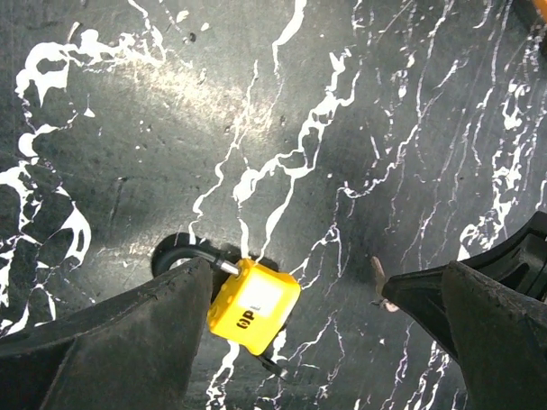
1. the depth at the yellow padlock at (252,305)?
Close to 218 mm.
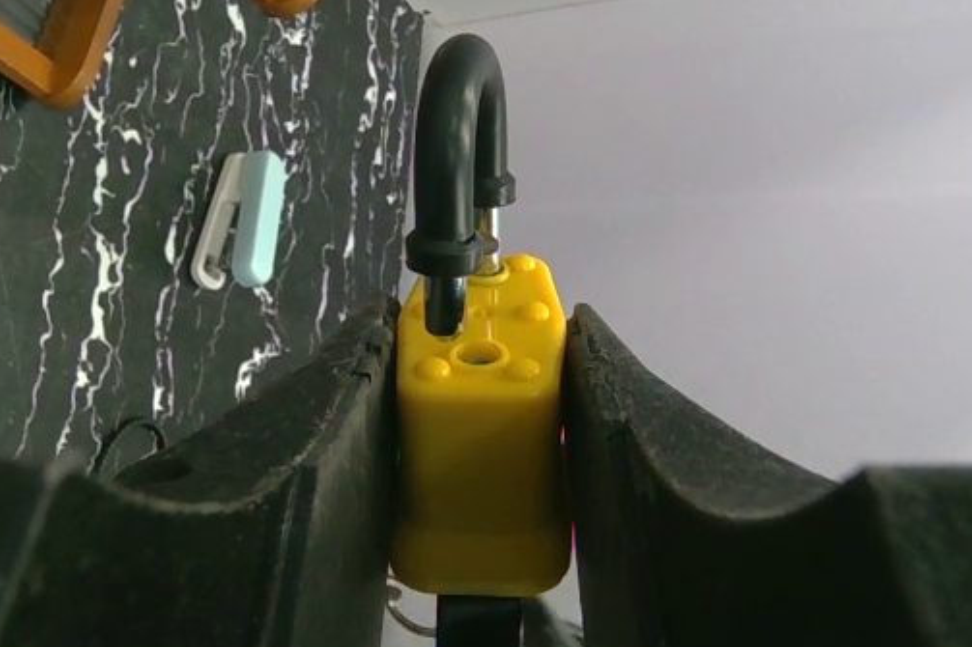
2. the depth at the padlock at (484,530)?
Close to 119 mm.
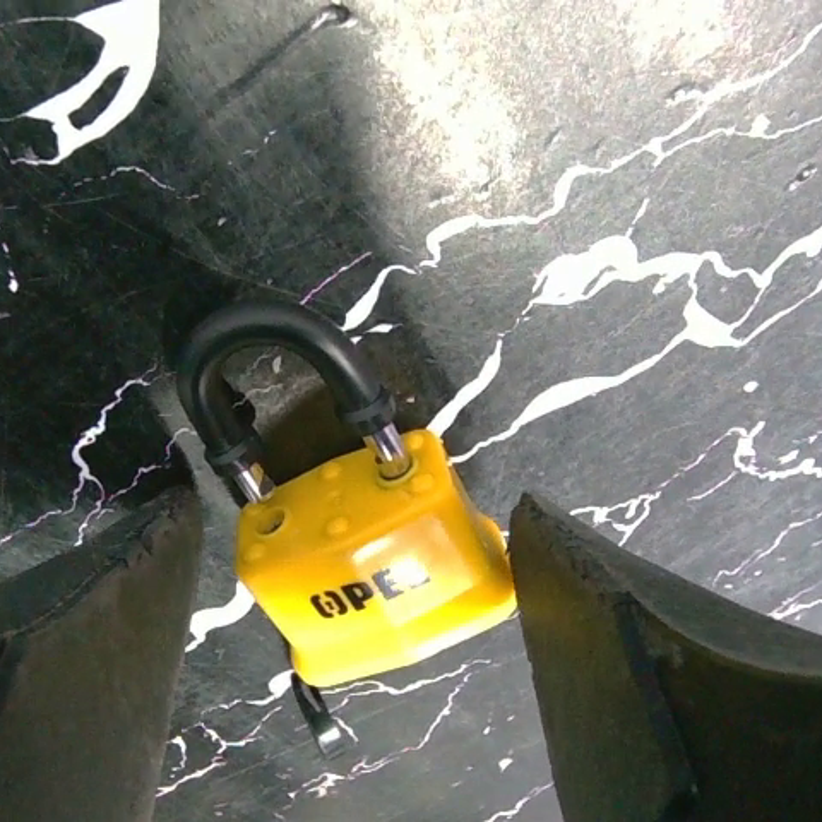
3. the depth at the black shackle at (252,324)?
Close to 122 mm.
